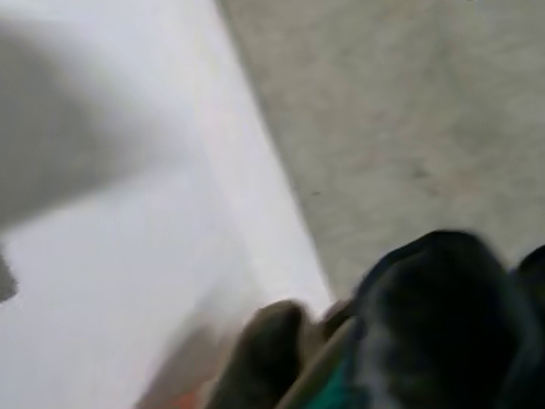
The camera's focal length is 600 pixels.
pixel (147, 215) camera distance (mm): 271
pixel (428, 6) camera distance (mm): 491
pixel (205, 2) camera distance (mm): 490
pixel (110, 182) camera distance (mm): 250
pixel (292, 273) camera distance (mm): 462
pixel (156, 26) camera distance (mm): 359
